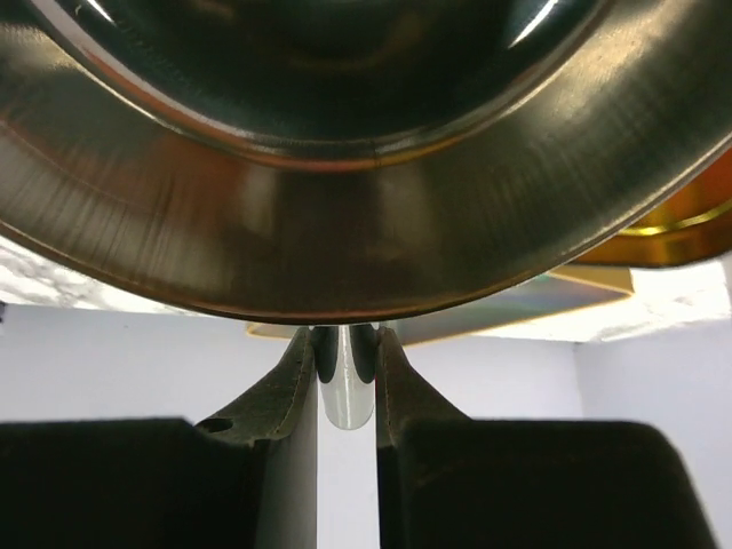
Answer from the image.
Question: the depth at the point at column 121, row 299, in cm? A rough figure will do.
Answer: ~41 centimeters

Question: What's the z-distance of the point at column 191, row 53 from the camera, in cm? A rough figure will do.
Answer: ~11 centimeters

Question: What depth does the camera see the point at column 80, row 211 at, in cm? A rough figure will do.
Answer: ~10 centimeters

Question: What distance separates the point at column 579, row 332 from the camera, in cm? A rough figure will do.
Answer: ~54 centimeters

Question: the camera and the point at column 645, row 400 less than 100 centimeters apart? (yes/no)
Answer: Yes

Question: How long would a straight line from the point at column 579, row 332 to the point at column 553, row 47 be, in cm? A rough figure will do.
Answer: ~50 centimeters

